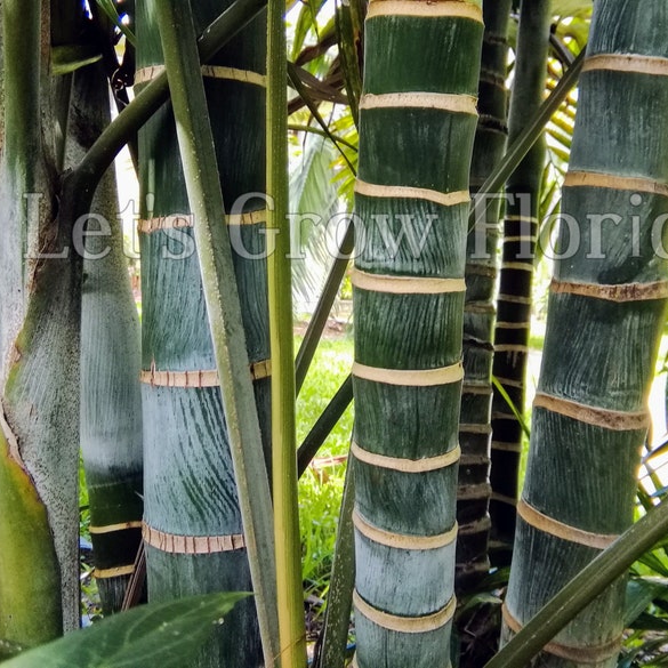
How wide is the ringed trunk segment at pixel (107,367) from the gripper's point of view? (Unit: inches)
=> Just about 3.2 inches.
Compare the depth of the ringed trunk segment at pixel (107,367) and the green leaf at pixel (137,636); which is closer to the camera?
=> It looks like the green leaf is nearer.
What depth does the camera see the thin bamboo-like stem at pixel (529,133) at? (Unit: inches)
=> The depth is 46.2 inches.
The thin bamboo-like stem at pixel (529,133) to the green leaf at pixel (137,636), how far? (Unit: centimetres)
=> Just about 82.9 centimetres.
